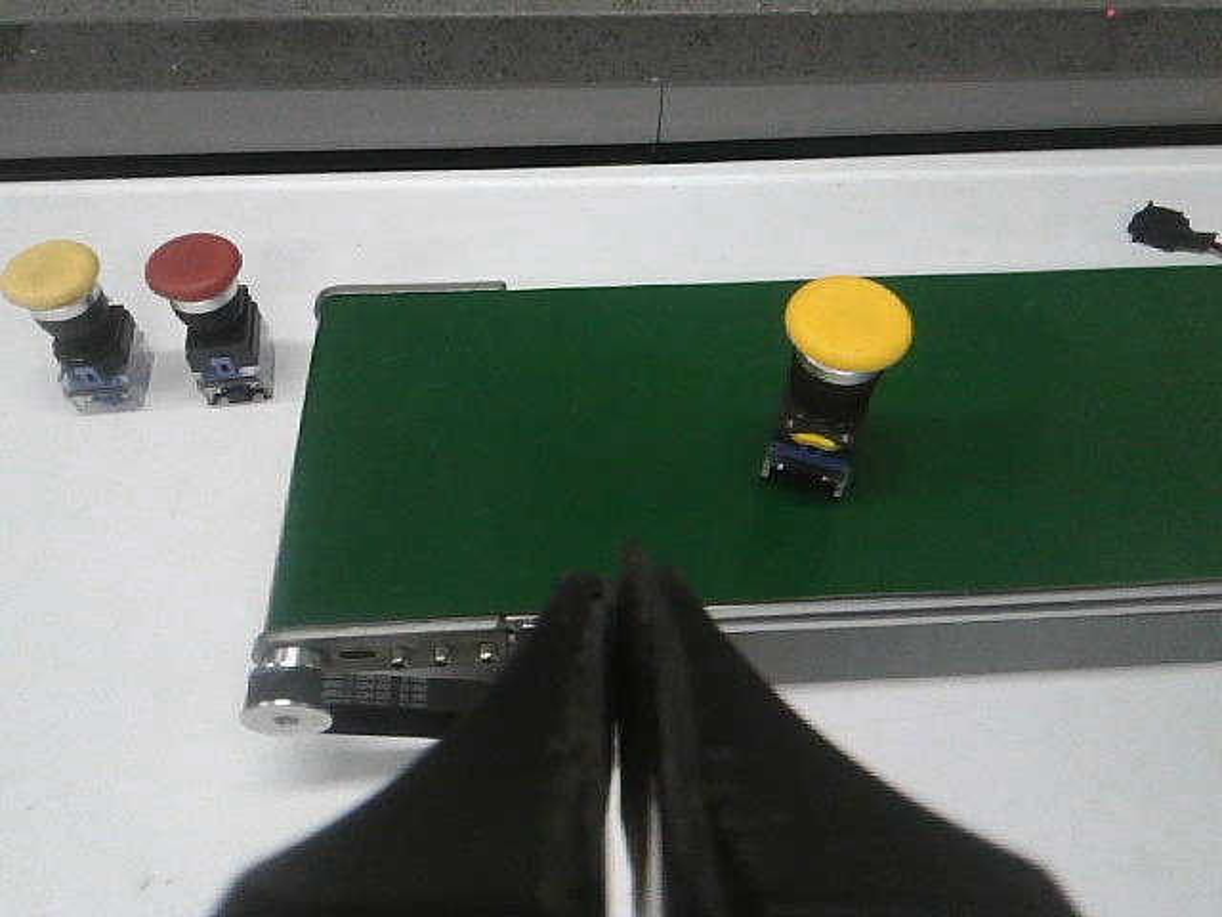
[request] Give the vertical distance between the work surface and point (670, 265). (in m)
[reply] 0.000 m
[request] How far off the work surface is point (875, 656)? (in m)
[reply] 0.021 m
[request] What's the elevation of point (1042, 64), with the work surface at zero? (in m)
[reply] 0.064 m
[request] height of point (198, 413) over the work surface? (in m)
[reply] 0.000 m
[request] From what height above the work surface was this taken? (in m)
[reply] 0.352 m
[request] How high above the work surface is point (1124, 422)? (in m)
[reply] 0.069 m
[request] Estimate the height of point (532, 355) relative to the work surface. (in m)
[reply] 0.068 m
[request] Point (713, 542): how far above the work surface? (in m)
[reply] 0.069 m
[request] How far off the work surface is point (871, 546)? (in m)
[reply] 0.069 m
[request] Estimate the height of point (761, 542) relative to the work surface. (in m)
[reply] 0.069 m
